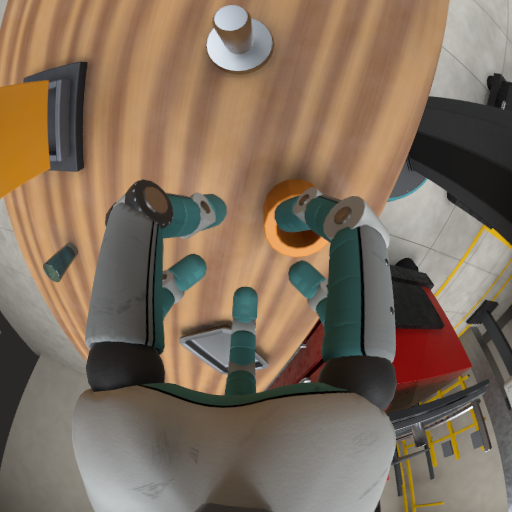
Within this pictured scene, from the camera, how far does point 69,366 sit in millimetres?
3092

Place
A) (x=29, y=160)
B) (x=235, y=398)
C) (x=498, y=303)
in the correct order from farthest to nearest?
(x=498, y=303) > (x=29, y=160) > (x=235, y=398)

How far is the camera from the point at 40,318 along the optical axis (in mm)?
2052

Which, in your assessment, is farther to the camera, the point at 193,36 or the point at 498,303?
the point at 498,303

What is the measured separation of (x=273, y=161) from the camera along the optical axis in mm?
212

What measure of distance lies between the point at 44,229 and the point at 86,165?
165 millimetres

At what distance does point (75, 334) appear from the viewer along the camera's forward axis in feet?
1.481

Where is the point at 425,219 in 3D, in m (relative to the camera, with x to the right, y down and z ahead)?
(1.082, -0.233, 1.157)

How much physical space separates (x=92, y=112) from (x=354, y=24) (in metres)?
0.282

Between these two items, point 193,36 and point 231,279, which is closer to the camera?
point 193,36

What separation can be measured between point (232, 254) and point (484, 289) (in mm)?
2916

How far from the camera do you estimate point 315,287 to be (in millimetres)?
136

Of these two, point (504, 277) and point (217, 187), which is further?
point (504, 277)

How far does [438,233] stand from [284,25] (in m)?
1.647

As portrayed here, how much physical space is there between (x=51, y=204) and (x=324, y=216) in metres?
0.363

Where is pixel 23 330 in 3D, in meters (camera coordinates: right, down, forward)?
(-4.347, 1.393, 2.472)

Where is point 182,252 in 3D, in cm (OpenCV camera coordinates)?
(-9.4, -0.4, 28.2)

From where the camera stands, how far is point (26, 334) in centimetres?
255.5

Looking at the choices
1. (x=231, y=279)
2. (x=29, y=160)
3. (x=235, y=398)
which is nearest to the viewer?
(x=235, y=398)

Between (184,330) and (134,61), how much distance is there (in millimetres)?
411

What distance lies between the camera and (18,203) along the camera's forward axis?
0.223 m

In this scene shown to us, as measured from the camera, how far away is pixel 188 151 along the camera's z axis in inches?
8.07

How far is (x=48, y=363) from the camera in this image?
293.3cm
